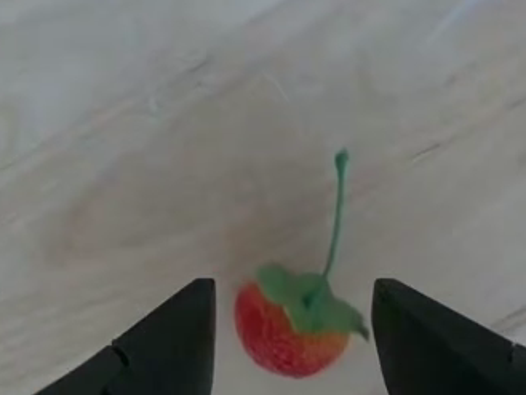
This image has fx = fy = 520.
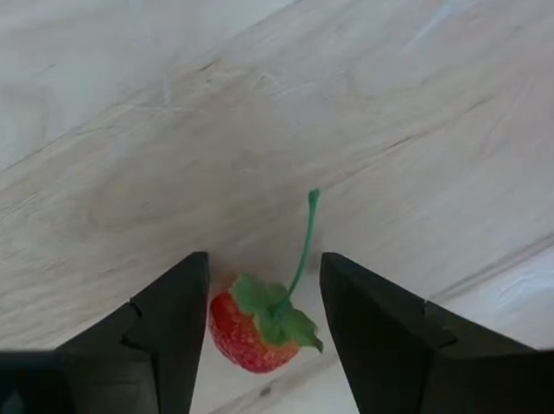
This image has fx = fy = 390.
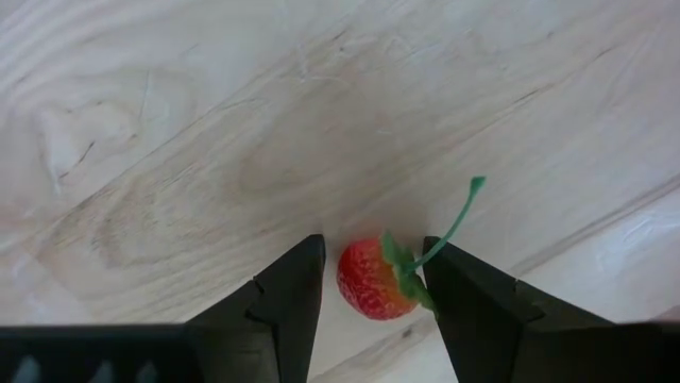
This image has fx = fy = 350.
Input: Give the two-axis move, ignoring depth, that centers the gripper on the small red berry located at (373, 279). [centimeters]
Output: The planar move that aligns the end effector with the small red berry located at (373, 279) is 0.1 centimetres left and 0.2 centimetres down.
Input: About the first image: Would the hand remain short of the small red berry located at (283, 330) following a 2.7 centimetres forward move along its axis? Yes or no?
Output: No.
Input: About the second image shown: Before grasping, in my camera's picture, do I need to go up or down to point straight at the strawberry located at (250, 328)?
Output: Aiming the end effector at the strawberry located at (250, 328) requires, in the camera image, a move down.
